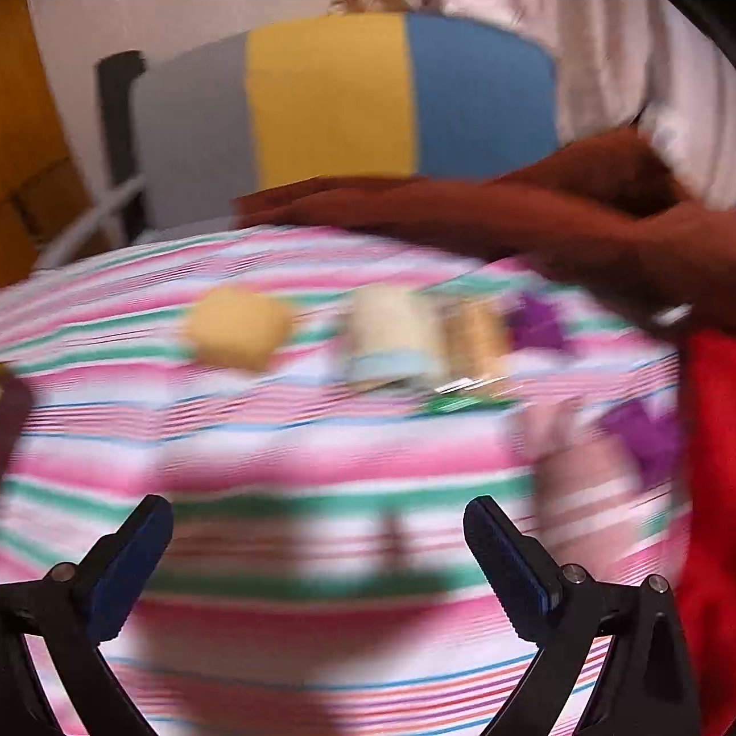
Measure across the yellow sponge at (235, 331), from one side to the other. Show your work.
Physical span: about 5.5 cm
Edges: (224, 368), (249, 289)
Span in pixels = sqrt((249 - 224)^2 + (368 - 289)^2) = 83 px
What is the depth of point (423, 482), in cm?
17.5
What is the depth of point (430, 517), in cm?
16.3
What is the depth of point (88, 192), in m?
1.041
